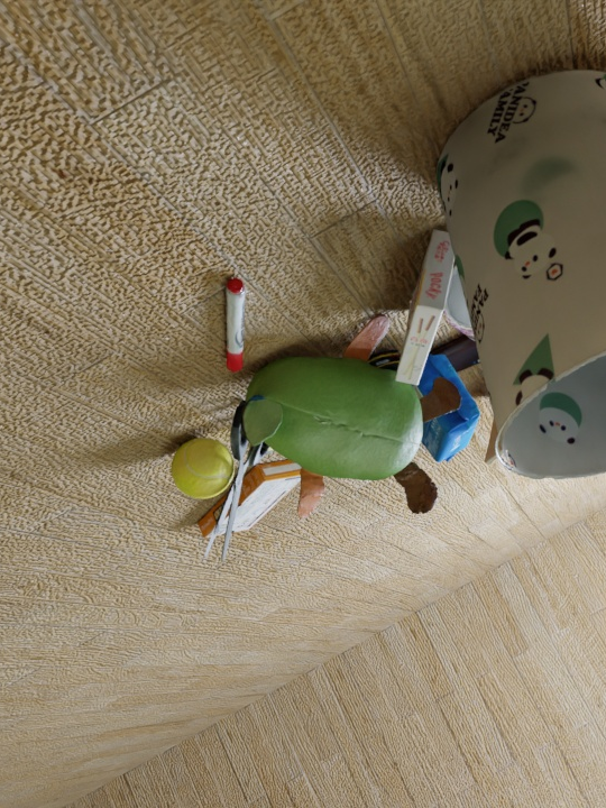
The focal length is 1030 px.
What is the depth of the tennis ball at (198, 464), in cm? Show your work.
Edges: (170, 468), (234, 468)
True span across the view ≈ 6.8 cm
Span in pixels = 234 − 170 = 64 px
Depth = focal length × true span / span in pixels = 1030 × 6.8 / 64 = 109.4 cm
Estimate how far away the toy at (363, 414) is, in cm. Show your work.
Edges: (241, 402), (462, 400)
True span across the view ≈ 22.7 cm
Span in pixels = √((462 − 241)² + (402 − 400)²) = 221 px
Depth = focal length × true span / span in pixels = 1030 × 22.7 / 221 = 105.8 cm
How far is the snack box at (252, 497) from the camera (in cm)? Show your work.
Edges: (203, 536), (290, 460)
True span across the view ≈ 14.8 cm
Span in pixels = √((290 − 203)² + (536 − 460)²) = 116 px
Depth = focal length × true span / span in pixels = 1030 × 14.8 / 116 = 131.4 cm
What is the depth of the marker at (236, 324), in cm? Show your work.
Edges: (235, 277), (235, 372)
True span across the view ≈ 8.3 cm
Span in pixels = 372 − 277 = 95 px
Depth = focal length × true span / span in pixels = 1030 × 8.3 / 95 = 90.0 cm
